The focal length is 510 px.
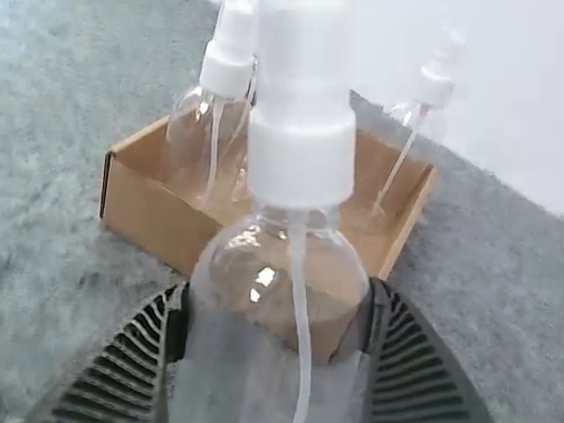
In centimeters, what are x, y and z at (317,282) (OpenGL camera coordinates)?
(0.8, -1.5, -10.8)

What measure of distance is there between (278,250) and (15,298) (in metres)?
0.193

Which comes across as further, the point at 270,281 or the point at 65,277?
the point at 65,277

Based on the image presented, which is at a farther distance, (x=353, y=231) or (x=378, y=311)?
(x=353, y=231)

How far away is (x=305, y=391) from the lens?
0.118 metres

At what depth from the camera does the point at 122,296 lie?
0.859ft

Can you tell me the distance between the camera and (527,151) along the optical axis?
46.1 cm

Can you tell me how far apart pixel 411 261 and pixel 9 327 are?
234mm

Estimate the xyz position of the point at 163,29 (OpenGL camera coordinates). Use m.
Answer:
(-0.118, 0.181, -0.492)

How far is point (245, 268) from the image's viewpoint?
0.109 meters

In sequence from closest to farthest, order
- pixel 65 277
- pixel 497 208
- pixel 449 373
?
pixel 449 373 → pixel 65 277 → pixel 497 208

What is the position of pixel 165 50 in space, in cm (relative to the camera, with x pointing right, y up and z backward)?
(-10.8, 14.9, -46.1)

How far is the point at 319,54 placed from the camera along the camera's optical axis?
0.281ft

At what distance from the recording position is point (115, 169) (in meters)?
0.263

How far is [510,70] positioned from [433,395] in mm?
421

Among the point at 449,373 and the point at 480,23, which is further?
the point at 480,23

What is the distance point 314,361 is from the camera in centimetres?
11.5

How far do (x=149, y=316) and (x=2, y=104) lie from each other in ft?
1.013

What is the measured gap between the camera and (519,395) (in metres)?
0.281

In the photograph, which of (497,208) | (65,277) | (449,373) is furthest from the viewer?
(497,208)

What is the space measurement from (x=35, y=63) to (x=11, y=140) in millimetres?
98

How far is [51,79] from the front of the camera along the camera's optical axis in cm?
38.3

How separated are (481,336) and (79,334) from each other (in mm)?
222
